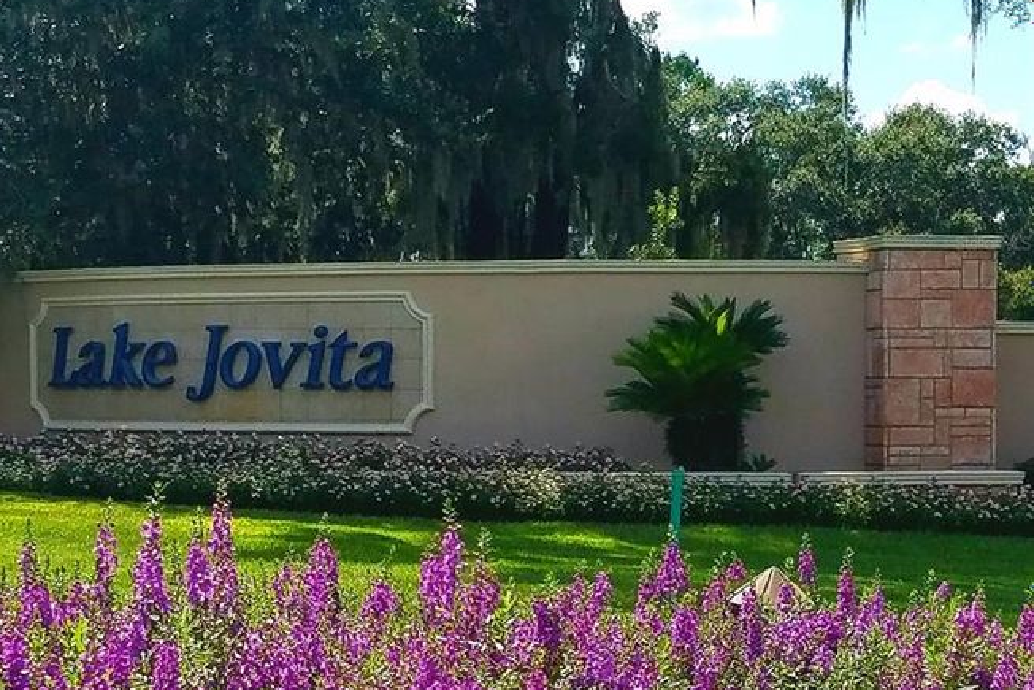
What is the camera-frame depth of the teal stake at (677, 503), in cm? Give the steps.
Edges: (678, 467), (673, 540)
Actual size across the view ≈ 36.1 cm
Size in the image = √((678 − 673)² + (540 − 467)²) = 73 px
Focal length ≈ 1610 px
Depth = focal length × actual size ÷ size in the image = 1610 × 36.1 ÷ 73 = 796.2 cm
